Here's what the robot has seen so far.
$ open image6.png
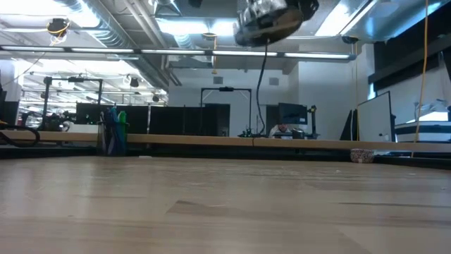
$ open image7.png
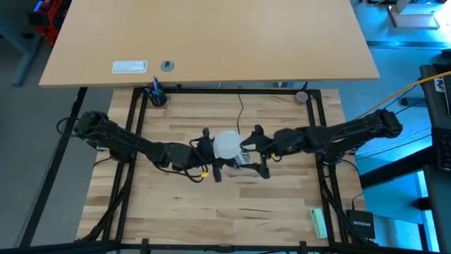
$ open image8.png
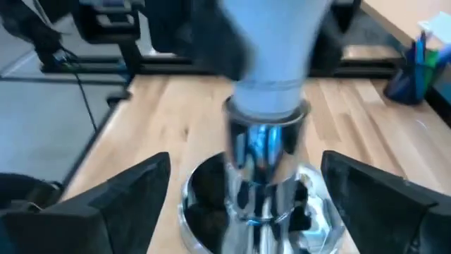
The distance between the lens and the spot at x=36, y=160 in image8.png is 130 cm.
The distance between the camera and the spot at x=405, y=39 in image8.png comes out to 61 cm.
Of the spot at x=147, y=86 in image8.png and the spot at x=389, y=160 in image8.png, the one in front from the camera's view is the spot at x=389, y=160 in image8.png.
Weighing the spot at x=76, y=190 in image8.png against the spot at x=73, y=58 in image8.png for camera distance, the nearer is the spot at x=76, y=190 in image8.png.
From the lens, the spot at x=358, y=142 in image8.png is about 44 cm away.
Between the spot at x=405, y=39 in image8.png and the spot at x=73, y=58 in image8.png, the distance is 93 cm.
